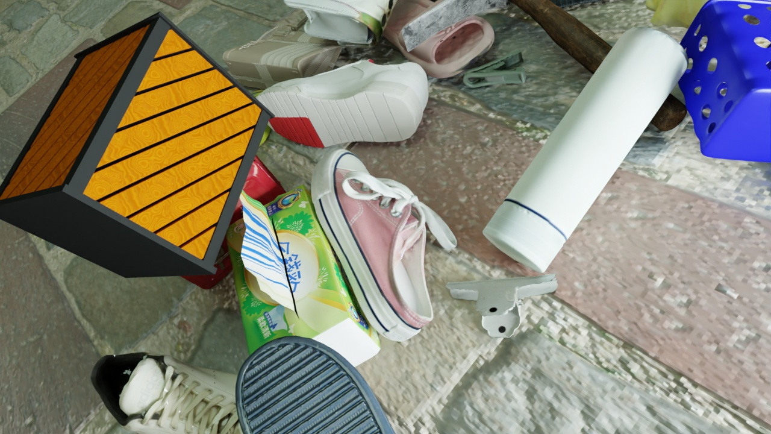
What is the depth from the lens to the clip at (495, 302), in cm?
49.1
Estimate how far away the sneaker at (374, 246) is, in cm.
55.4
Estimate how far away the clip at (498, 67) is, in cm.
67.0
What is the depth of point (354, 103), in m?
0.67
